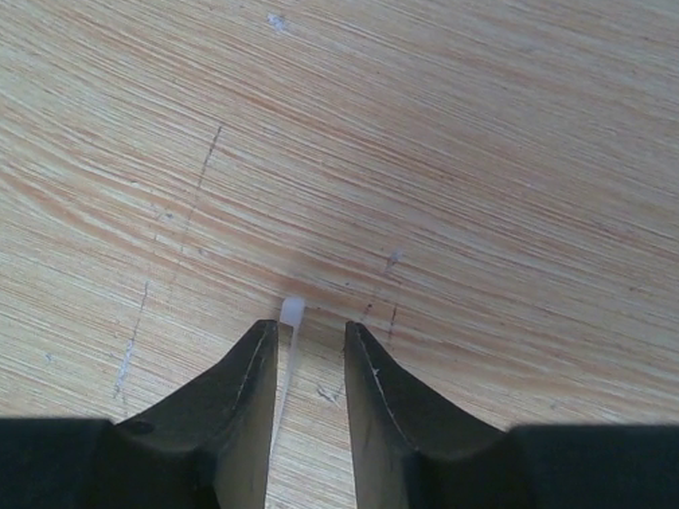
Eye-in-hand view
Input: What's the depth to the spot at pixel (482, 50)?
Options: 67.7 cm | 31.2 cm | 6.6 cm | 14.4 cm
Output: 14.4 cm
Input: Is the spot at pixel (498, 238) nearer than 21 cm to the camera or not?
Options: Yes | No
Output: Yes
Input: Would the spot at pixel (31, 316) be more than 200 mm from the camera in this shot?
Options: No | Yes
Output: No
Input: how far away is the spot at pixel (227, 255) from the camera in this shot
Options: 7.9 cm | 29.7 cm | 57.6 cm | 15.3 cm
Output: 15.3 cm
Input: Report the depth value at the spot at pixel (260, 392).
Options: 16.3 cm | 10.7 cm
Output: 10.7 cm
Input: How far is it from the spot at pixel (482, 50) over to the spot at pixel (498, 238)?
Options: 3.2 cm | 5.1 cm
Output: 5.1 cm
